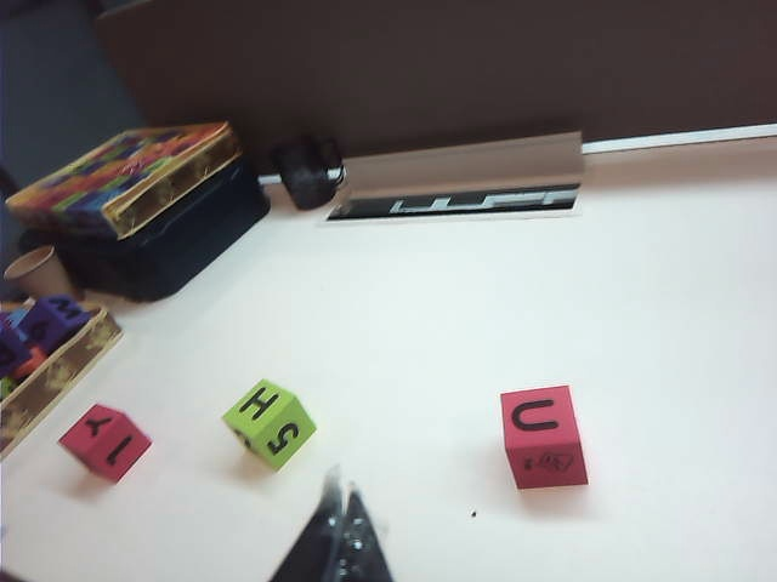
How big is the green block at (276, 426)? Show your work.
Actual span ≈ 6.8 cm
Opposite edges: (245, 395), (298, 448)
Apparent span = sqrt((298 - 245)^2 + (448 - 395)^2) = 75 px
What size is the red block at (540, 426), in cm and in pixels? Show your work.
Actual span ≈ 6.8 cm
Opposite edges: (535, 390), (549, 486)
Apparent span = sqrt((549 - 535)^2 + (486 - 390)^2) = 97 px
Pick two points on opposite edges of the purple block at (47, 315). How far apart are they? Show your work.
Actual span ≈ 5.8 cm
Opposite edges: (35, 303), (68, 336)
Apparent span = sqrt((68 - 35)^2 + (336 - 303)^2) = 47 px
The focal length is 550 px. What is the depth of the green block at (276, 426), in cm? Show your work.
Distance from the camera = focal length * actual span / apparent span = 550 * 6.8 / 75 = 49.9 cm
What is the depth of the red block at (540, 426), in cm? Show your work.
Distance from the camera = focal length * actual span / apparent span = 550 * 6.8 / 97 = 38.6 cm
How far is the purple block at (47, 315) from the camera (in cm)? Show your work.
Distance from the camera = focal length * actual span / apparent span = 550 * 5.8 / 47 = 67.9 cm
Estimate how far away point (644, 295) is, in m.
0.521
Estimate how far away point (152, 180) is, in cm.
81.7
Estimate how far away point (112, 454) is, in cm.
53.6
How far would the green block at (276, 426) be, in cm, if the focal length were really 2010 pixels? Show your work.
Distance from the camera = focal length * actual span / apparent span = 2010 * 6.8 / 75 = 182.2 cm
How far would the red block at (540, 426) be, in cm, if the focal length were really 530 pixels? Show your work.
Distance from the camera = focal length * actual span / apparent span = 530 * 6.8 / 97 = 37.2 cm
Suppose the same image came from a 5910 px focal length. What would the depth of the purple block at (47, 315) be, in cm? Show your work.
Distance from the camera = focal length * actual span / apparent span = 5910 * 5.8 / 47 = 729.3 cm
